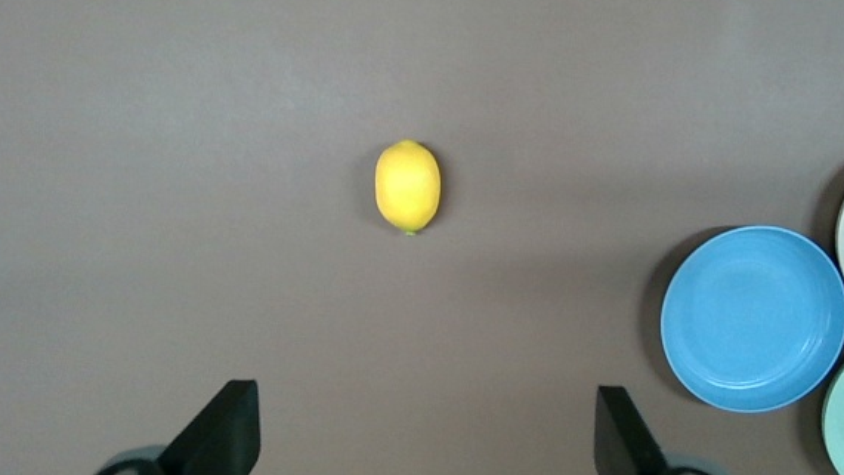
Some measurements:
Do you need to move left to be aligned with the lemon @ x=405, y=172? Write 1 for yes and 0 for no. 1
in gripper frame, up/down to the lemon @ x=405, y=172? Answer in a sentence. The up/down offset of the lemon @ x=405, y=172 from the tool axis, in the gripper's frame, is 0.053 meters up.
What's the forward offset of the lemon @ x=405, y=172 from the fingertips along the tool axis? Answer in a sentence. The approach-axis offset between the TCP and the lemon @ x=405, y=172 is 0.374 meters.
